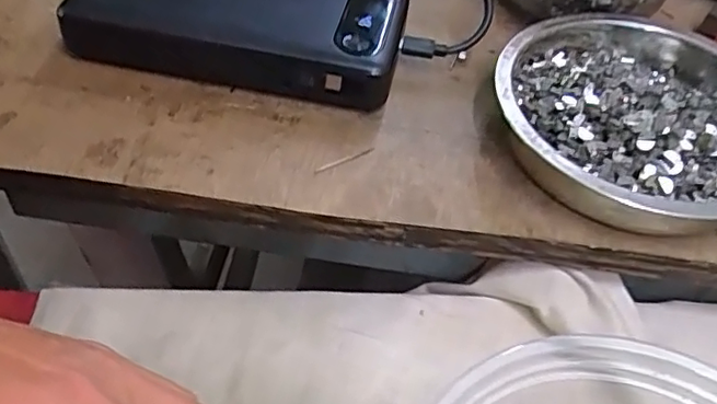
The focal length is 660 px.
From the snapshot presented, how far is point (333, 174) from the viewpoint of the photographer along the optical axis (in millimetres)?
276

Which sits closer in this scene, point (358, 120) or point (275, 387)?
point (275, 387)

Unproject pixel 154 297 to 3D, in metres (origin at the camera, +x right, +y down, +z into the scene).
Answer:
(-0.084, 0.039, 0.272)

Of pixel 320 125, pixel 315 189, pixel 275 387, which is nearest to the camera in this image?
pixel 275 387

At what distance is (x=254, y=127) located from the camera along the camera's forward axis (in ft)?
0.96

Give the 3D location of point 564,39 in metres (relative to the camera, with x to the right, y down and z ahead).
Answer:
(0.099, -0.079, 0.320)

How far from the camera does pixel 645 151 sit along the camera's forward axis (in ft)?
0.83

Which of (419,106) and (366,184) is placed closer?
(366,184)

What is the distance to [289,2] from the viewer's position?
1.019 feet

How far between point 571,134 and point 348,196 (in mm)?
92

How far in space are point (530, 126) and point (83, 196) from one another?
0.616 feet

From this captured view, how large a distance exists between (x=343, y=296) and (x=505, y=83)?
0.370 feet

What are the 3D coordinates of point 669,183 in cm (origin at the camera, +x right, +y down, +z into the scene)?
(11.7, -0.7, 25.3)

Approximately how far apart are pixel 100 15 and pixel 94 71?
26mm

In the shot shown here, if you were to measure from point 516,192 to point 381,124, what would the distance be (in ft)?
0.22

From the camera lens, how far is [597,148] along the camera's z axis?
0.26m

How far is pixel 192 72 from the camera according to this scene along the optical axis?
301 millimetres

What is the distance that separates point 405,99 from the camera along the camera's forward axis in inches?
12.40

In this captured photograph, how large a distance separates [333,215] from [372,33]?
0.09 metres

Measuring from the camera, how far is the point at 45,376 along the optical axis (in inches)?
6.98

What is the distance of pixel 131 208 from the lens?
0.918ft

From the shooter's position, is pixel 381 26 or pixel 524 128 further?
pixel 381 26

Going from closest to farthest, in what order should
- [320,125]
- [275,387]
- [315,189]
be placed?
[275,387] → [315,189] → [320,125]
